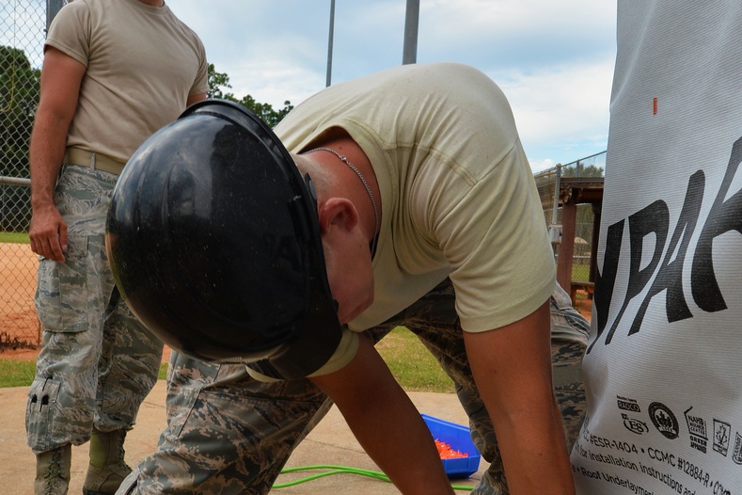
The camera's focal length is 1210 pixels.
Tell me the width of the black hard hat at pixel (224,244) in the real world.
It's about 0.22 metres across.
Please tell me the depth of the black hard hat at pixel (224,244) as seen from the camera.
Depth: 1.20 metres.
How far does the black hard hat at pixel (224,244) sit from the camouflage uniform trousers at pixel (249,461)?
Somewhere around 0.43 metres.
